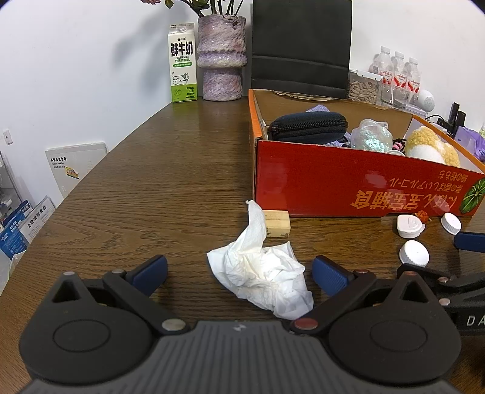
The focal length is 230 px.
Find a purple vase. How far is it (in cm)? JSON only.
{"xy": [222, 57], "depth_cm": 48.3}
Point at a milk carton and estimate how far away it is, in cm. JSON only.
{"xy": [182, 64], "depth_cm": 51.9}
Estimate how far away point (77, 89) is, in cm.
63.4
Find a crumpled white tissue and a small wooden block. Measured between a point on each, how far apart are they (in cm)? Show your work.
Crumpled white tissue: at (264, 269), depth ~ 13.8 cm
Small wooden block: at (276, 223), depth ~ 17.7 cm
Difference in the image plane ~ 2.9 cm
Depth difference = 17.7 - 13.8 = 3.9 cm
Distance = sqrt(difference in the image plane**2 + depth difference**2) = sqrt(2.9**2 + 3.9**2) = 4.9 cm
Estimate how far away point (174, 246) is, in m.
0.18
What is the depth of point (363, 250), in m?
0.17
